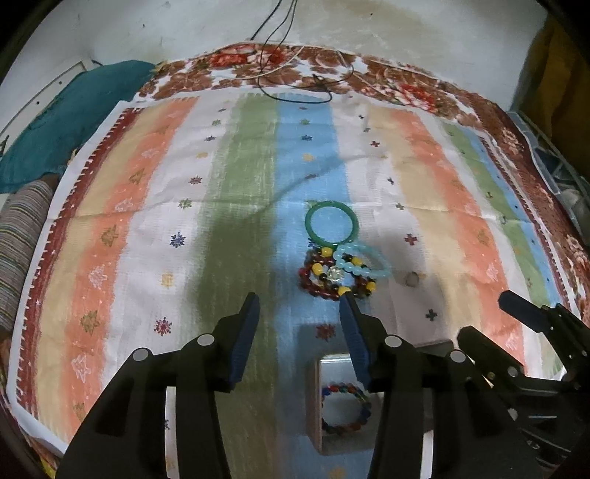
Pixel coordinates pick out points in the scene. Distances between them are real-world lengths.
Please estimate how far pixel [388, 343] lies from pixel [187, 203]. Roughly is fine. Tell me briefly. Somewhere around 317 millimetres.
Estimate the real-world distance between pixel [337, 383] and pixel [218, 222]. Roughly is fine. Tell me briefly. Estimated: 248 millimetres.
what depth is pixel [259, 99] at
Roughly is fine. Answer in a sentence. Its depth is about 483 millimetres.
